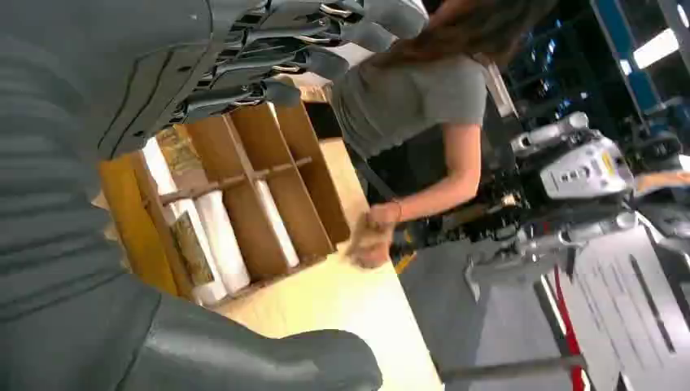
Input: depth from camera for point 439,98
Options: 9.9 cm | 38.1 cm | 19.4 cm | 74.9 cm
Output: 74.9 cm
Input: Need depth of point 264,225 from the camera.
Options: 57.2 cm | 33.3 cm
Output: 33.3 cm
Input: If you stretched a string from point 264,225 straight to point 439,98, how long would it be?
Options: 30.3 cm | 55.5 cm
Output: 55.5 cm
